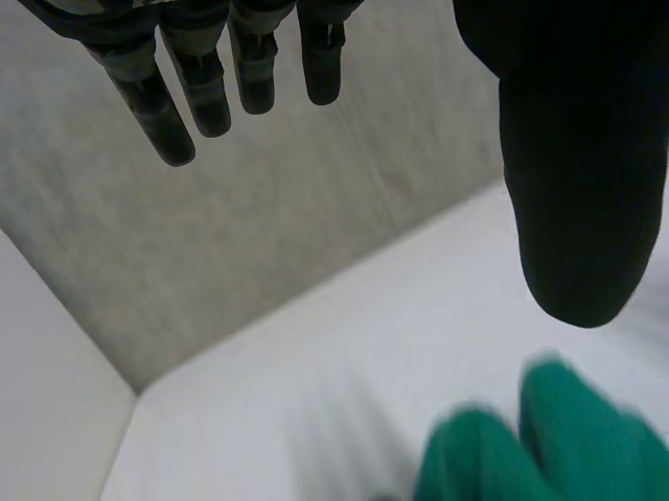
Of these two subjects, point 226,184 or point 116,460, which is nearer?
point 116,460

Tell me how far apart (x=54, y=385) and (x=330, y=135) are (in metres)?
0.555

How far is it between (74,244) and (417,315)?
54.8 centimetres

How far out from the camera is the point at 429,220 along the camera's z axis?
79.1cm

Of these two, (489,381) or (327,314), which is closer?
(489,381)

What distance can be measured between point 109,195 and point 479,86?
0.670m

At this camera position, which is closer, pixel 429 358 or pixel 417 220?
pixel 429 358

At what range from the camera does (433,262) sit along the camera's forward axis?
2.047ft

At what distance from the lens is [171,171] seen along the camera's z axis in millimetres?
663

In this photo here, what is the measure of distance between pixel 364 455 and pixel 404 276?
1.048ft

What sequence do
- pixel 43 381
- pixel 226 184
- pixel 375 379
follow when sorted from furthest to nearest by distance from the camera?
1. pixel 226 184
2. pixel 43 381
3. pixel 375 379

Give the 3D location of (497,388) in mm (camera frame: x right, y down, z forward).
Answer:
(139, 116, 351)

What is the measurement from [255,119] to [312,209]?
0.584ft

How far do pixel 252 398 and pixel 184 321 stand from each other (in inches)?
10.60

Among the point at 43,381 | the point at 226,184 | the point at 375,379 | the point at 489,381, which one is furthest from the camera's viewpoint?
the point at 226,184

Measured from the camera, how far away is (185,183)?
26.45 inches

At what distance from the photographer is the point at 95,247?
2.173ft

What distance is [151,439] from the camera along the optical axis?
55.5 centimetres

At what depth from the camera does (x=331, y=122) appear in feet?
2.314

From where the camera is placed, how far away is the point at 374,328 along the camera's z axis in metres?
0.532

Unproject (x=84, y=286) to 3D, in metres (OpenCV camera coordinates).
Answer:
(-0.415, 0.054, 0.672)

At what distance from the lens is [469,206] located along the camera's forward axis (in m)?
0.763

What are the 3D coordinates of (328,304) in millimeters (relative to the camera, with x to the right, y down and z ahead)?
(-11, 82, 666)
